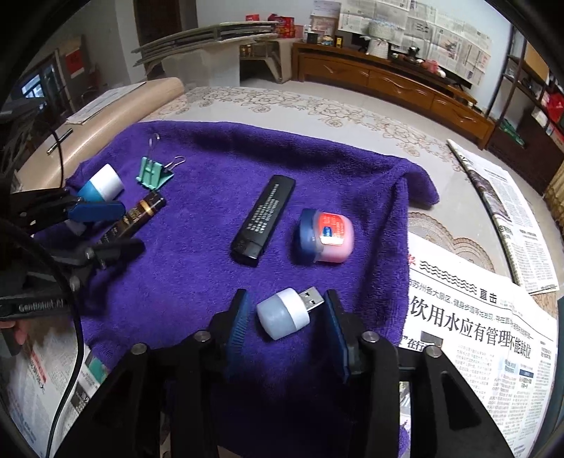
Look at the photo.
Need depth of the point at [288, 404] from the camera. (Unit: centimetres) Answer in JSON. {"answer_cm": 9.2}
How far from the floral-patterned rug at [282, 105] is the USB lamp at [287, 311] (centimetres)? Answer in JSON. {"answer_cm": 30.7}
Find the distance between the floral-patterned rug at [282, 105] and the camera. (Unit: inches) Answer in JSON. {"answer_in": 11.4}
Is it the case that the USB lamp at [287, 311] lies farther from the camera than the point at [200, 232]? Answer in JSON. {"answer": false}
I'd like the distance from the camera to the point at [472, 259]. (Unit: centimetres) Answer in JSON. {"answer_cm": 14.7}
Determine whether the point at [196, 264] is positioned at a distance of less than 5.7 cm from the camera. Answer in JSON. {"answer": false}
